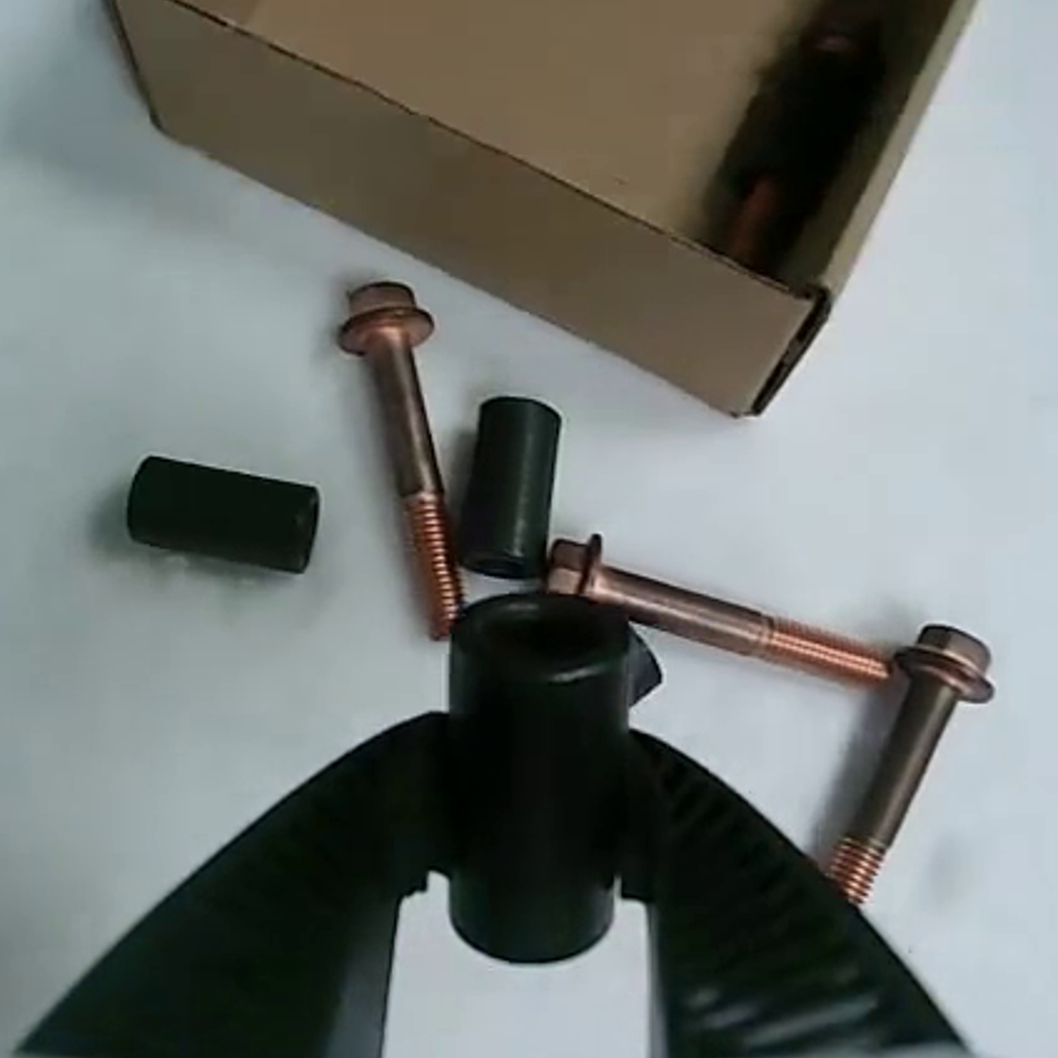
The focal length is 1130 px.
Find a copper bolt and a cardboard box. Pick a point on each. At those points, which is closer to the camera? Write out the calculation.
Copper bolt: at (694, 617), depth ≈ 22.1 cm
Cardboard box: at (502, 106), depth ≈ 25.6 cm
Depths: 22.1 < 25.6
Closer to the camera: copper bolt
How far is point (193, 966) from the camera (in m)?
0.09
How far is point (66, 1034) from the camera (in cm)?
8.2
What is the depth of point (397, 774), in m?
0.12
